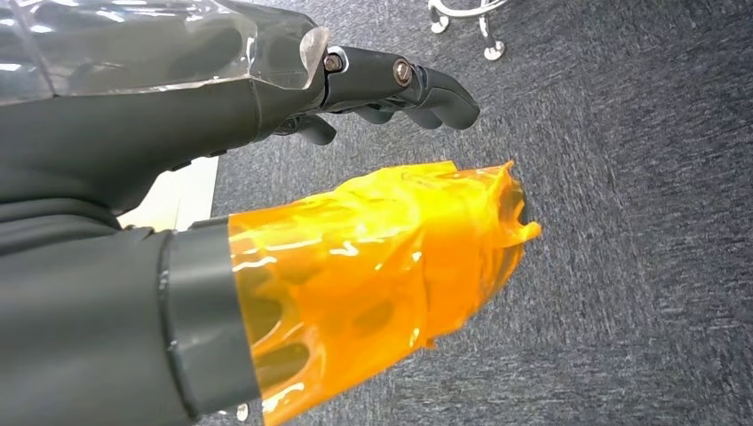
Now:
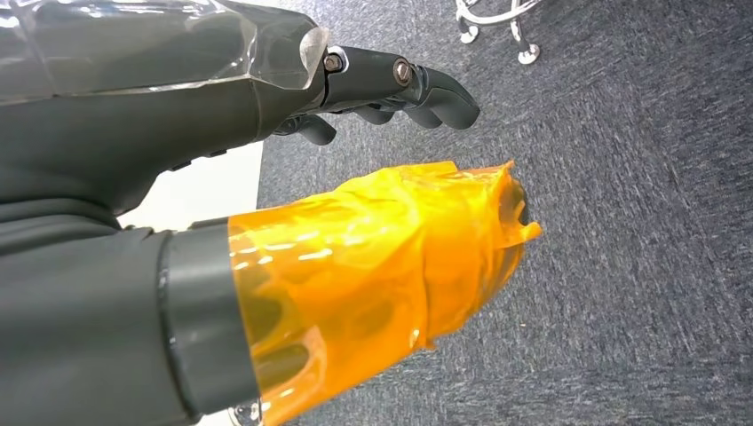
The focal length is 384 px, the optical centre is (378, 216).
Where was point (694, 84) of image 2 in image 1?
[636, 95]
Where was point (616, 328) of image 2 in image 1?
[551, 313]
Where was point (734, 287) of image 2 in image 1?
[651, 279]
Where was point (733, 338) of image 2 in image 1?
[645, 324]
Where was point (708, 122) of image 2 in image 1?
[644, 131]
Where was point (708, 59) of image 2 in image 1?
[649, 74]
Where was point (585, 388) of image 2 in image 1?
[521, 365]
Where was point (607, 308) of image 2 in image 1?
[546, 294]
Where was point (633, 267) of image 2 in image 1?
[571, 259]
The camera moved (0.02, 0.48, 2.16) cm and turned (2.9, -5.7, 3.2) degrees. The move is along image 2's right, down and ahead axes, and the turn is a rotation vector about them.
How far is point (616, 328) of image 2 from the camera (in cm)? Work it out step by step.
Match in image 1: (551, 313)
Lens distortion: small
Without the rotation = (551, 313) rotated by (-2.9, 5.7, -3.2) degrees = (608, 328)
Shift in x = 608 - 616 = -8 px, too small to triangulate
Depth by eye: about 59.1 cm
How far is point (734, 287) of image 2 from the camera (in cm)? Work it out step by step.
Match in image 1: (651, 279)
Lens distortion: small
Without the rotation = (651, 279) rotated by (-2.9, 5.7, -3.2) degrees = (720, 287)
Shift in x = 720 - 734 = -14 px
Pixels from centre = 720 - 378 = 342 px
Depth = (focal length * move right - pixels from centre * move ahead) / shift = (384 * 0.02 - 342 * 2.16) / (-14) = (7.68 - 738.72) / (-14) = -731.04 / (-14) = 52.2 cm
